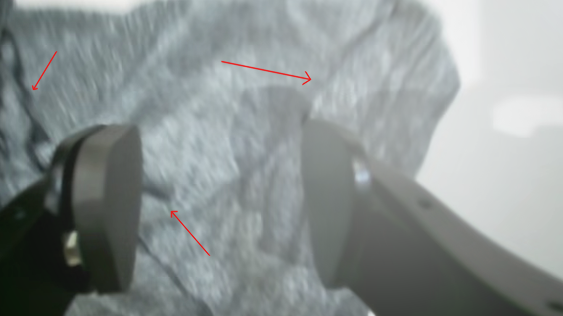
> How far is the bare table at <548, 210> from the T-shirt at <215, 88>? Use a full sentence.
A straight line from the bare table at <548, 210> to the T-shirt at <215, 88> would be 5.6 in long.
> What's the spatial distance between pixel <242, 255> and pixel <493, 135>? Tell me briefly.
As the crow flies, pixel <242, 255> to pixel <493, 135> is 4.6 in.
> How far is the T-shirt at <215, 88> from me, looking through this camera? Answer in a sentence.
The camera's distance to the T-shirt at <215, 88> comes out to 7.6 in.
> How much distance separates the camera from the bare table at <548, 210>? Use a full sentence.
From where the picture was taken, the bare table at <548, 210> is about 6.5 in away.
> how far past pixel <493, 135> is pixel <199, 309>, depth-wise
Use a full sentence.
The additional distance from the camera to pixel <199, 309>, beyond pixel <493, 135>, is 1.2 in.
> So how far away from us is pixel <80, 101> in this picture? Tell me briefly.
The distance between the lens and pixel <80, 101> is 8.3 in.
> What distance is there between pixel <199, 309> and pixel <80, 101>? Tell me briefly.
The 3D distance between pixel <199, 309> and pixel <80, 101> comes to 5.2 in.
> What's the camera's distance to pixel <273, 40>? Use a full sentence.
Relative to the camera, pixel <273, 40> sits at a depth of 7.3 in.
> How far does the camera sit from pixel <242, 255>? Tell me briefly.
Pixel <242, 255> lies at roughly 7.6 in from the camera.
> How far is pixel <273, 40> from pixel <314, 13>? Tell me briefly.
The 3D distance between pixel <273, 40> and pixel <314, 13> comes to 0.8 in.
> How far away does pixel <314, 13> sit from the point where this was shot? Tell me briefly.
The picture puts pixel <314, 13> at a depth of 7.1 in.
